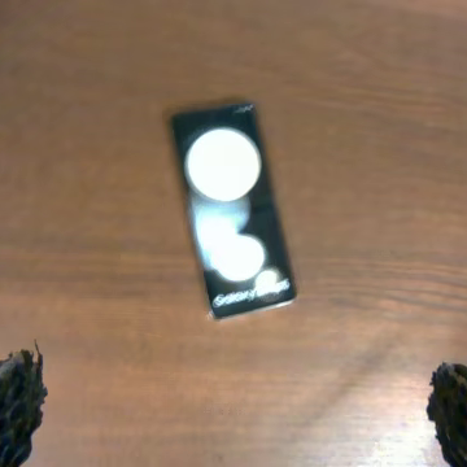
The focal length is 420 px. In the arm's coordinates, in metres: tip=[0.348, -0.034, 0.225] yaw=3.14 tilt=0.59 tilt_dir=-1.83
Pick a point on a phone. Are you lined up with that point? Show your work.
Phone: at (231, 212)
Going straight down, the gripper lands at: (192, 311)
Error right in the picture ≈ 0.029 m
Error up in the picture ≈ 0.079 m
Picture right, in the arm's axes = (cos(yaw), sin(yaw)) = (cos(3.14), sin(3.14)) = (-1.000, 0.002)
Picture up, in the arm's axes = (-sin(yaw), cos(yaw)) = (-0.002, -1.000)
Move = error right × picture right + error up × picture up = 0.029 × (-1.000, 0.002) + 0.079 × (-0.002, -1.000) = (-0.029, -0.079) m
New position = tip + move = (0.348, -0.034) + (-0.029, -0.079) = (0.319, -0.113) m
Distance to move = √((-0.029)² + (-0.079)²) = 0.084 m
Lined up (within 0.02 m)? 0.084 ≥ 0.02, so no
